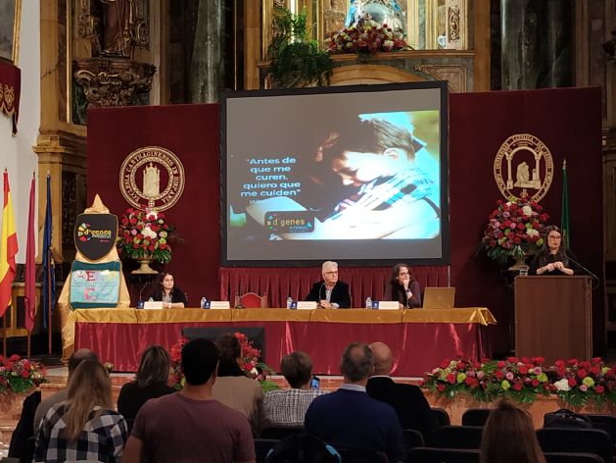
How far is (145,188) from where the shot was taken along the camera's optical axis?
14.1 metres

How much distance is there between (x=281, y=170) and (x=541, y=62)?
3.97 m

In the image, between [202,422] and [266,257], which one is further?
[266,257]

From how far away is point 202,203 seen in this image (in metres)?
14.0

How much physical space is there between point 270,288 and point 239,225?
0.86 m

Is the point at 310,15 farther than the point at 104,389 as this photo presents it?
Yes

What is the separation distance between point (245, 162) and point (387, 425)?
372 inches

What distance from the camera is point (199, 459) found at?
3669 mm

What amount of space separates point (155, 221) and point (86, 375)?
9621 millimetres

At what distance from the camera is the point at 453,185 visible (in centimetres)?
1301

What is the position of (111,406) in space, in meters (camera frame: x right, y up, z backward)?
(-0.74, -0.66, -4.21)

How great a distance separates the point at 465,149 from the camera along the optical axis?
42.6 ft

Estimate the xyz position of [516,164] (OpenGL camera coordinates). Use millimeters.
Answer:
(2414, 776, -12863)

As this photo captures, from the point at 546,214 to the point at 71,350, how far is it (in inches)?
223

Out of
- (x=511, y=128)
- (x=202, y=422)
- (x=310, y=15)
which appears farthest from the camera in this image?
(x=310, y=15)

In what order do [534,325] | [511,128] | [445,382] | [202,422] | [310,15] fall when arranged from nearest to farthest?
[202,422] < [445,382] < [534,325] < [511,128] < [310,15]

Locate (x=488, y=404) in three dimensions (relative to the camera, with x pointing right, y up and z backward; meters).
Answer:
(1.30, -1.25, -8.02)

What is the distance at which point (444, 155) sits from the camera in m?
12.8

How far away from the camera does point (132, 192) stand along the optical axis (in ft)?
46.5

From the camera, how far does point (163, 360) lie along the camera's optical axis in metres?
5.23

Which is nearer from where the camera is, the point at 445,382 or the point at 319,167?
the point at 445,382

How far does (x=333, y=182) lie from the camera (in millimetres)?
13218

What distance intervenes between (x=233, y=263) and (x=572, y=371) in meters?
6.24
